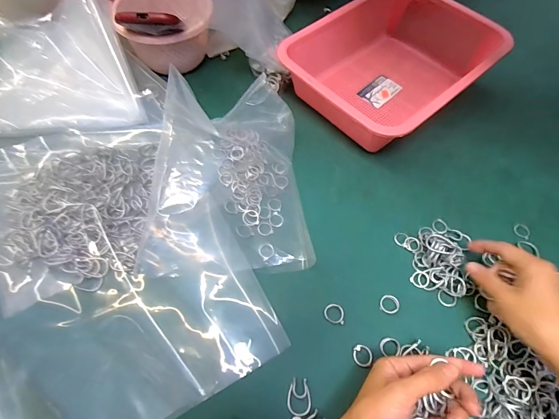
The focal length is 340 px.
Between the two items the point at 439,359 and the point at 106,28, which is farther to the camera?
the point at 106,28

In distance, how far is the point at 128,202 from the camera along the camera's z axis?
1.340 feet

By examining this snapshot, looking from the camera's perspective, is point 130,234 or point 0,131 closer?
point 130,234

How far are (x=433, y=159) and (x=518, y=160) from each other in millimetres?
123

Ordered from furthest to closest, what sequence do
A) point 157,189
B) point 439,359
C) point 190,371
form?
point 157,189, point 190,371, point 439,359

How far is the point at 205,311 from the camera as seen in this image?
35.9 centimetres

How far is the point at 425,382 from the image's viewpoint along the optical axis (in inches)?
10.70

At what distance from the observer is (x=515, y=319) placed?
0.989 feet

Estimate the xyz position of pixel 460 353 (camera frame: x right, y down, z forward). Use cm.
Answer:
(18.9, 15.1, 35.7)

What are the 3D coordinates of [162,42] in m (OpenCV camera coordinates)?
(-0.161, -0.229, 0.456)

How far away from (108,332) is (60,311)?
0.06 meters

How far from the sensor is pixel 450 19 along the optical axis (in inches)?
21.41

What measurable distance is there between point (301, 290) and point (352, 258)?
0.253 feet

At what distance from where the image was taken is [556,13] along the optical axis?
0.67m

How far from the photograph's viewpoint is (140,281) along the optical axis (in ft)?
1.22

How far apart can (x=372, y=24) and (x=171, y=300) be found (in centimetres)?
54.5

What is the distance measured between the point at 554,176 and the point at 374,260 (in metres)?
0.29

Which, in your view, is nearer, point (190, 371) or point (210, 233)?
point (190, 371)

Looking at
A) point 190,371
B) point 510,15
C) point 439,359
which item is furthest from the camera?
point 510,15

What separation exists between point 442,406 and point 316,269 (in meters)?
0.17

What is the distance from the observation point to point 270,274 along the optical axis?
1.234 ft

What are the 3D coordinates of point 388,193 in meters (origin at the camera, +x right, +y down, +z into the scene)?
(0.145, -0.021, 0.455)

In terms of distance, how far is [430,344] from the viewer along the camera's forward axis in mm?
357
